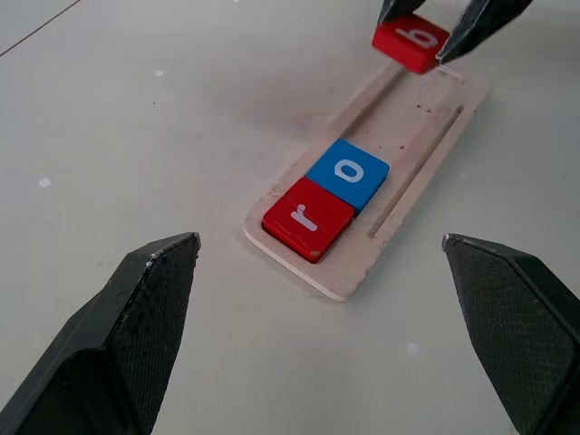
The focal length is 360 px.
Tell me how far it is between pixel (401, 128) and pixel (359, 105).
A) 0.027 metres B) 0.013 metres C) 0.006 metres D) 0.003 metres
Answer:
A
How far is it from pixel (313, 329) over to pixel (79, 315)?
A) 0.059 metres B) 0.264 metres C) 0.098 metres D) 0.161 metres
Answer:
C
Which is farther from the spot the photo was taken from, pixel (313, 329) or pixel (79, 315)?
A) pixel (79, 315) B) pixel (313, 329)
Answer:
B
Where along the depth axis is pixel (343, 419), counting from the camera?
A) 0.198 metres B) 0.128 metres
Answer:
B
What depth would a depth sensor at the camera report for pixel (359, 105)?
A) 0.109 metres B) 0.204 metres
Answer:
B
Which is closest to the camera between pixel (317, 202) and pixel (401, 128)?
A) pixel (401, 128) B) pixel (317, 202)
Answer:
B
